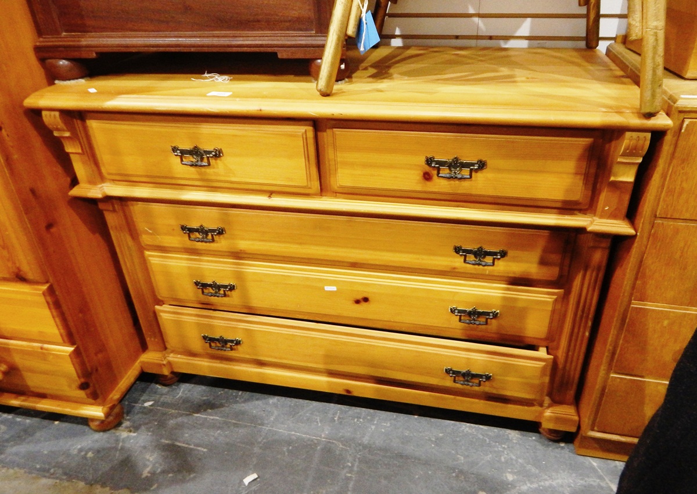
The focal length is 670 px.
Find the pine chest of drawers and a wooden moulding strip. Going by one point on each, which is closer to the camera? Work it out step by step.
Pine chest of drawers: at (368, 219), depth: about 141.2 cm
Wooden moulding strip: at (352, 388), depth: about 166.4 cm
Depths: 141.2 < 166.4
Closer: pine chest of drawers
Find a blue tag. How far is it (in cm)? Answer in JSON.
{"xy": [366, 33], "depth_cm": 132.4}
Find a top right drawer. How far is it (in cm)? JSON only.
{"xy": [464, 163], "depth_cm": 129.1}
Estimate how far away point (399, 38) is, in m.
1.749
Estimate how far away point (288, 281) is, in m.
1.545
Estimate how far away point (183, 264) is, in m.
1.589
